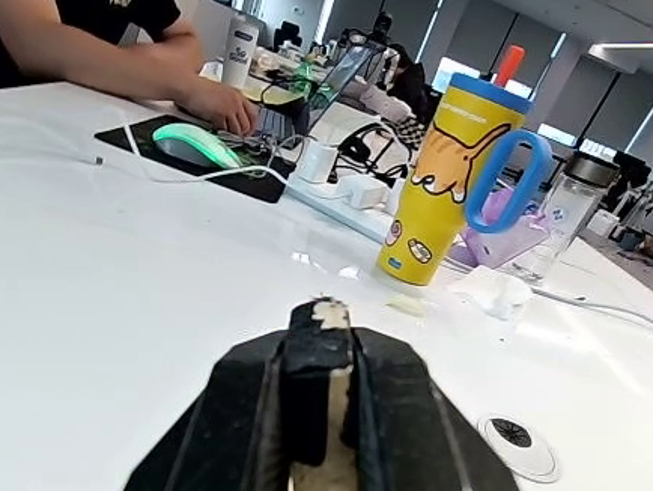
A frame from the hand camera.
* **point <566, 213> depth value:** 65.9 cm
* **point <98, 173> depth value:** 46.8 cm
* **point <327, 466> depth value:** 7.5 cm
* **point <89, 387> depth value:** 21.6 cm
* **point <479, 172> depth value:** 47.0 cm
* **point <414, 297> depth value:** 47.4 cm
